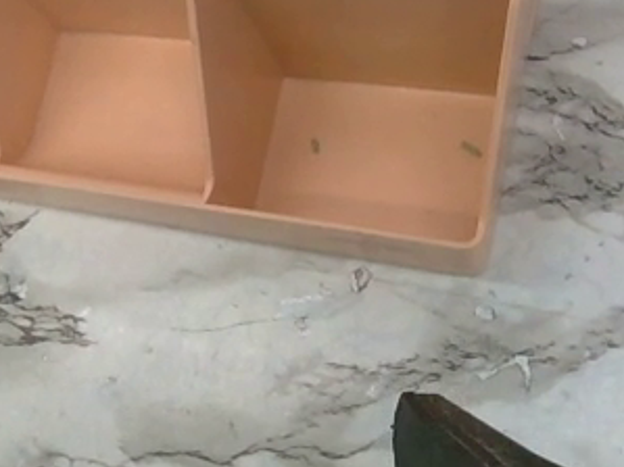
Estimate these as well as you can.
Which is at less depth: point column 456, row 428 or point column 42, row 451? point column 456, row 428
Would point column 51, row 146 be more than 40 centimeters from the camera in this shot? No.
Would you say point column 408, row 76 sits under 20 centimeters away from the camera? No.
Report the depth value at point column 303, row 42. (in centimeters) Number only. 27.1
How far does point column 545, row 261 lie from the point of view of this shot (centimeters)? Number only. 27.0
